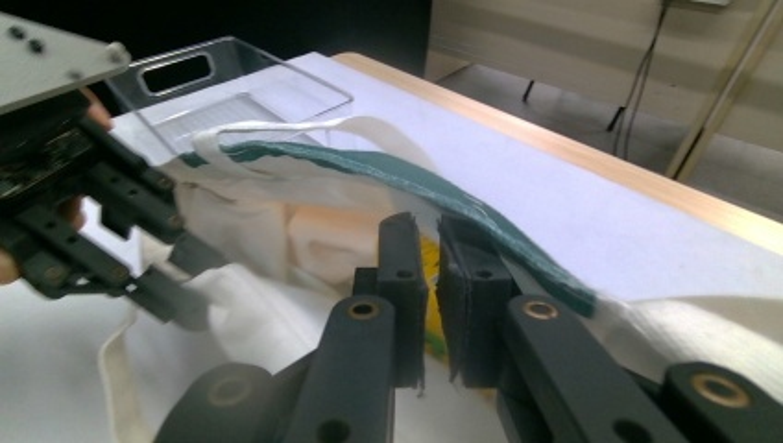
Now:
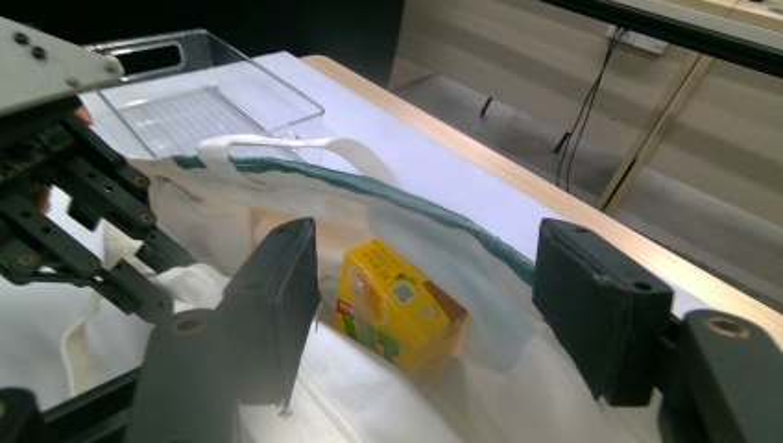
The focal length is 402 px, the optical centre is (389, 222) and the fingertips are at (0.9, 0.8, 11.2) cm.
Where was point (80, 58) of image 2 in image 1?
[82, 49]
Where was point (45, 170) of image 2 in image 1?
[68, 178]
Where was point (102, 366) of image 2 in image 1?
[148, 377]
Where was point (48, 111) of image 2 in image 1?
[55, 110]
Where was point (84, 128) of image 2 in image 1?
[101, 132]
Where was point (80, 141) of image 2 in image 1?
[99, 145]
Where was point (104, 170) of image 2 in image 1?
[128, 174]
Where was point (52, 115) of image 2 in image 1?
[60, 115]
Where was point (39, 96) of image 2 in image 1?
[40, 92]
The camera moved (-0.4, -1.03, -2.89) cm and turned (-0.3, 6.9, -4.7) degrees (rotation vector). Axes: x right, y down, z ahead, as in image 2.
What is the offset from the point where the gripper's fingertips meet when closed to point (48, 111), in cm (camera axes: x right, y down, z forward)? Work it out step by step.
Match in image 1: (55, 110)
Lens distortion: small
With the camera's turn undone = (55, 110) rotated by (0.3, -6.9, 4.7) degrees = (-25, 62)
Disparity in x = -25 - 48 = -73 px
Pixels from centre = -25 - 389 = -414 px
Depth = (focal length · move right - pixels from centre · move ahead) / disparity = (402 · (-0.4) - (-414) · (-2.89)) / (-73) = (-160.8 - 1196.46) / (-73) = -1357.26 / (-73) = 18.6 cm
Right of the camera = (x - centre x) · depth / focal length = (48 - 389) · 18.6 / 402 = -15.8 cm
Down from the camera = (y - centre y) · depth / focal length = (111 - 222) · 18.6 / 402 = -5.1 cm
From the fingertips = (right, down, depth) - fingertips = (-15.8, -5.1, 18.6) - (0.9, 0.8, 11.2) = (-16.7, -5.9, 7.4) cm
Between the fingers? no
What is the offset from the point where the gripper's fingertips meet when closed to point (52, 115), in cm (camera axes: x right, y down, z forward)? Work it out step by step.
Match in image 1: (60, 115)
Lens distortion: small
With the camera's turn undone = (60, 115) rotated by (0.3, -6.9, 4.7) degrees = (-19, 68)
Disparity in x = -19 - 52 = -71 px
Pixels from centre = -19 - 389 = -408 px
Depth = (focal length · move right - pixels from centre · move ahead) / disparity = (402 · (-0.4) - (-408) · (-2.89)) / (-71) = (-160.8 - 1179.12) / (-71) = -1339.92 / (-71) = 18.9 cm
Right of the camera ≈ -16.0 cm
Down from the camera ≈ -5.1 cm
From the fingertips = (right, down, depth) - fingertips = (-16.0, -5.1, 18.9) - (0.9, 0.8, 11.2) = (-16.9, -5.9, 7.7) cm
Between the fingers? no
